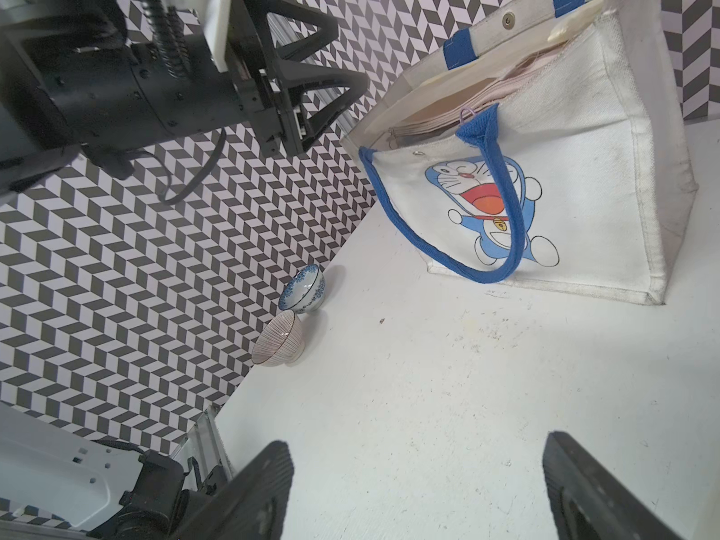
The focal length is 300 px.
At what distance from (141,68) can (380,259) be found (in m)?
0.449

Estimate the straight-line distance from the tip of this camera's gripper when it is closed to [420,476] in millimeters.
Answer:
258

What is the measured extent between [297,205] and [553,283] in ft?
1.959

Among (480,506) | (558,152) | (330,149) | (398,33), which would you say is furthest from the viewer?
(330,149)

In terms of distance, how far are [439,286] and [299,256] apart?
1.388 feet

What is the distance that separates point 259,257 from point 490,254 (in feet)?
1.758

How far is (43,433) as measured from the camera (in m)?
0.367

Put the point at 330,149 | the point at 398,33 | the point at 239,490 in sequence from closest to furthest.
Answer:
the point at 239,490 → the point at 398,33 → the point at 330,149

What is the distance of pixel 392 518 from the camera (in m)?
0.292

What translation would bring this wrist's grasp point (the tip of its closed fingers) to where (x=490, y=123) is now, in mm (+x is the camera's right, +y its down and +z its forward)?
(76, -151, 116)

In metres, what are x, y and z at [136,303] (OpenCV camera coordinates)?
(-0.408, 0.061, 0.614)

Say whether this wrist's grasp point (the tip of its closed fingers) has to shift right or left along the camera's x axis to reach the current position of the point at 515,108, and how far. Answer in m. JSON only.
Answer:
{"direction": "right", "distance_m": 0.090}

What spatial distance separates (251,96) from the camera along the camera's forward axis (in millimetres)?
234

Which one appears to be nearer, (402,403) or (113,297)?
(402,403)

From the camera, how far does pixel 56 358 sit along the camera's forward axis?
565 mm

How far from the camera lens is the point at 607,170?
20.6 centimetres

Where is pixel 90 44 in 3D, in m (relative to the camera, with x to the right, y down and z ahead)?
(-0.176, -0.138, 0.231)

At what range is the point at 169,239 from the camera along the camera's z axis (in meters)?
0.632

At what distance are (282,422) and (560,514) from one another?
1.605ft

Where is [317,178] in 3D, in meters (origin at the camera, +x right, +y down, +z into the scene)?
(-0.099, -0.214, 0.789)

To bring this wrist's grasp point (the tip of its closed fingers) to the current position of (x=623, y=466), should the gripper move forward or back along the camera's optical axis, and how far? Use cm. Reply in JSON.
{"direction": "forward", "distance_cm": 10.9}

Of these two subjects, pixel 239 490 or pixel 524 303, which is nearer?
pixel 239 490

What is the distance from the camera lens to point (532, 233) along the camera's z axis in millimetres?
290

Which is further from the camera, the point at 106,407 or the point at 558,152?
the point at 106,407

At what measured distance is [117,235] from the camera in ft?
1.939

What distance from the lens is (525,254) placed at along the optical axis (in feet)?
1.042

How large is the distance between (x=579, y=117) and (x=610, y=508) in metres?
0.220
